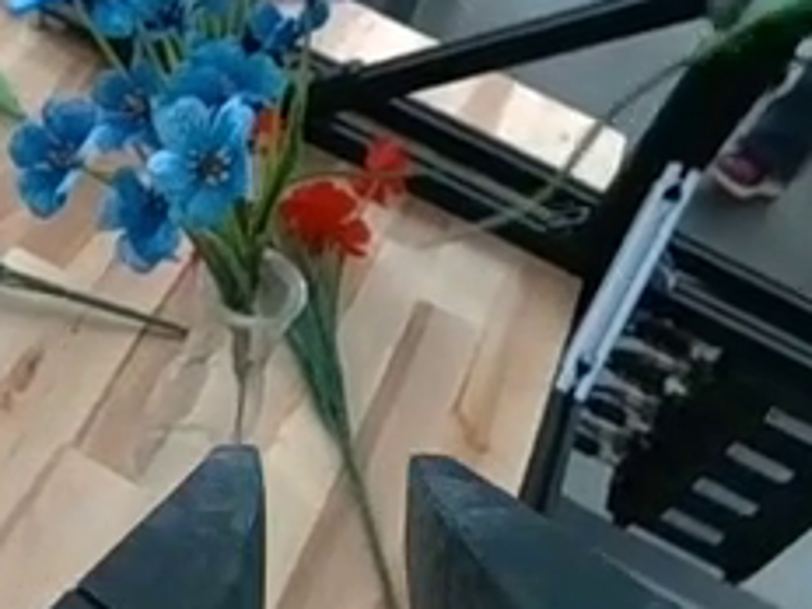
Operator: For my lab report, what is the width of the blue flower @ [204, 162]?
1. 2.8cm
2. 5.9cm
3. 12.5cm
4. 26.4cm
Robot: 1. 2.8cm
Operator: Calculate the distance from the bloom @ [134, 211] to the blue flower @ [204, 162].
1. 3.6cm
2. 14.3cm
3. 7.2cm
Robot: 1. 3.6cm
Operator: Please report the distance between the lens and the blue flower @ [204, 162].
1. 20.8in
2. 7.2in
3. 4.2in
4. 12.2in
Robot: 4. 12.2in
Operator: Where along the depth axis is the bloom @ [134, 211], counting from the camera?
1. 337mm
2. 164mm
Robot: 1. 337mm
